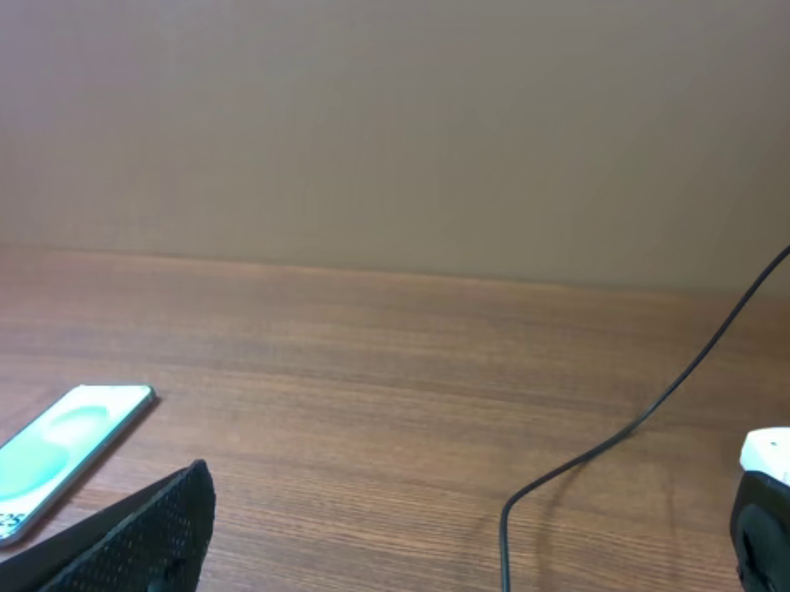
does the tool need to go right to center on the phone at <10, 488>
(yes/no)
no

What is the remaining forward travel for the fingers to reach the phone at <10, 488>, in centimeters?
18

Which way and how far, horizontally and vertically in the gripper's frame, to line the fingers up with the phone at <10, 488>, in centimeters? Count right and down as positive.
-28, 17

